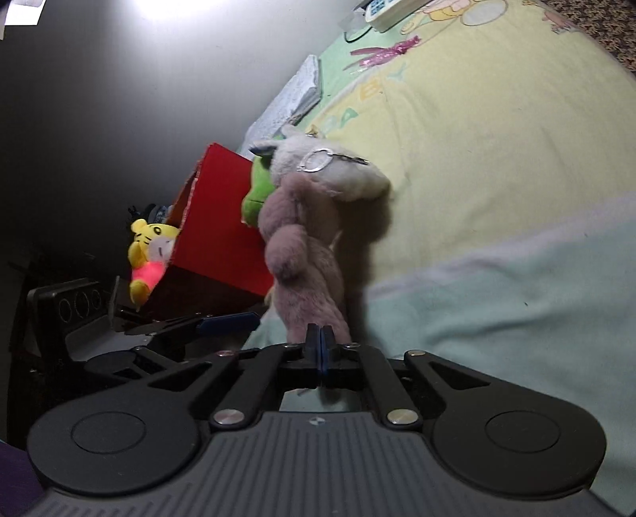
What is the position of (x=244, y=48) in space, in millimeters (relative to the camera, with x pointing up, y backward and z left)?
(491, -553, 174)

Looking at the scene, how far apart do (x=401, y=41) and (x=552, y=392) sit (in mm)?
434

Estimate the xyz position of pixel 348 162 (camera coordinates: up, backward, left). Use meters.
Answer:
(0.080, -0.239, -0.025)

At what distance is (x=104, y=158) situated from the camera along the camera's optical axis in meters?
0.84

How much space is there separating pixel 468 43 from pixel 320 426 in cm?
34.7

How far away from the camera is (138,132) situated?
0.76 meters

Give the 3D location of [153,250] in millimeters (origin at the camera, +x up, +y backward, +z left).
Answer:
(14, -469, 293)

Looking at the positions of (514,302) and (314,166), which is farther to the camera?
(314,166)

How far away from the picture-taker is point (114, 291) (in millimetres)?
1299

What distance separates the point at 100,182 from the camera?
3.143 feet

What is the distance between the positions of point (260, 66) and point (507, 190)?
2.165ft

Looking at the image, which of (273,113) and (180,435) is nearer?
(180,435)

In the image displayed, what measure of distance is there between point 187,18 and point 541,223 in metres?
0.75

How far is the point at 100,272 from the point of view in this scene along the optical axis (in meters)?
1.80

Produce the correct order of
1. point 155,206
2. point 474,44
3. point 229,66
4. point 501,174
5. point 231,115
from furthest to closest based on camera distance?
point 155,206, point 231,115, point 229,66, point 474,44, point 501,174

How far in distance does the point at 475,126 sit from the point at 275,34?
56.0 cm

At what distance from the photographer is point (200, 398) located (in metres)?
0.06

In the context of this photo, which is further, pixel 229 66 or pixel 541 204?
pixel 229 66

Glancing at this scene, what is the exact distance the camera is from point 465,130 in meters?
0.20

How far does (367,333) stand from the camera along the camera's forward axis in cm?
22.0

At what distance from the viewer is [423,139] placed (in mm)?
241

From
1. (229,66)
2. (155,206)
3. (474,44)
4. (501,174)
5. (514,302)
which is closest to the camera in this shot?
(514,302)

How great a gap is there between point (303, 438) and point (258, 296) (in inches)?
12.07
